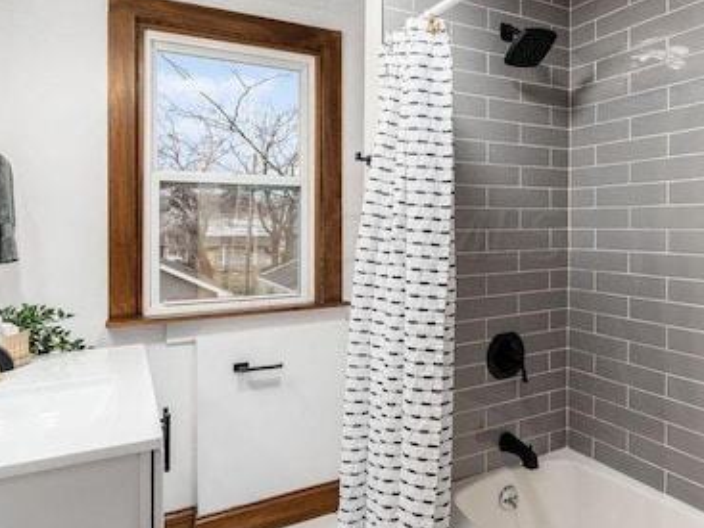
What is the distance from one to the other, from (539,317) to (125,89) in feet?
6.47

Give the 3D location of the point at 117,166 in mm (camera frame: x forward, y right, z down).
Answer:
(2325, -949, -419)

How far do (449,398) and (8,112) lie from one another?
2.01 metres

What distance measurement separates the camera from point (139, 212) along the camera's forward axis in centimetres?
239

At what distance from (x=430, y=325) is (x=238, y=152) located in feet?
5.12

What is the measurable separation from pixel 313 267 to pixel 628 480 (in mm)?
1679

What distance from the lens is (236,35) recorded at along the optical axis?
2.45 m

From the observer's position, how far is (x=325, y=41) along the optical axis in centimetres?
257

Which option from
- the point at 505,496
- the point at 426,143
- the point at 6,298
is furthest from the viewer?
the point at 6,298

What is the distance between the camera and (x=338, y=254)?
2627 millimetres

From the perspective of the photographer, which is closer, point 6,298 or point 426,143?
point 426,143

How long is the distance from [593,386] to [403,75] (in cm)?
140

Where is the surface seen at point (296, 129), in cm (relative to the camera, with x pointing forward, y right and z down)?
(263, -26, -69)

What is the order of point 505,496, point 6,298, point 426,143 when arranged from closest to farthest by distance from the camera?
point 426,143 < point 505,496 < point 6,298

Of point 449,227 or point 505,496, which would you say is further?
point 505,496

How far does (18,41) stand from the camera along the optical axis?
86.7 inches

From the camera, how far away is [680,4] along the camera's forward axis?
1.49 metres

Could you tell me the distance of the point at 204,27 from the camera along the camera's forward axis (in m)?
2.40

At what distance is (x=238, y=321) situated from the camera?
8.21 feet

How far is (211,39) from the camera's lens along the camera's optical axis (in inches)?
95.9

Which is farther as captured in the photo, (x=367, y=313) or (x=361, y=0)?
(x=361, y=0)

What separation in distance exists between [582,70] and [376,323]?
4.35 ft

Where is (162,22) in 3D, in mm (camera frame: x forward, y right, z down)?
(2355, -804, -1064)
